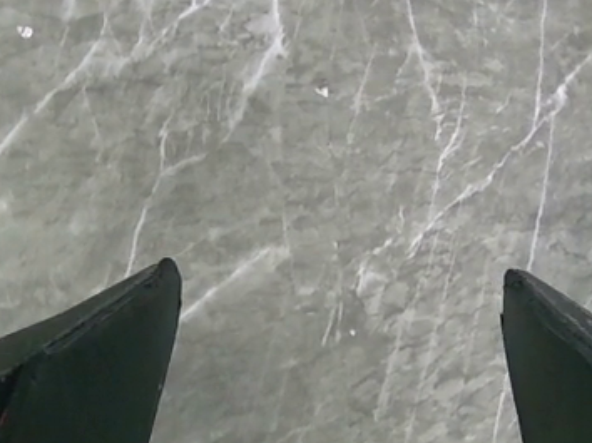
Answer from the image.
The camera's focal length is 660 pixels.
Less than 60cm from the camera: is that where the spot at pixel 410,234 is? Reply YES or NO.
YES

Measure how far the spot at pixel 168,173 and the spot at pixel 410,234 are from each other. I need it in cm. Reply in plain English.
17.1cm

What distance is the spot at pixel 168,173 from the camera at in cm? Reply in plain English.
It's roughly 38.0cm from the lens.

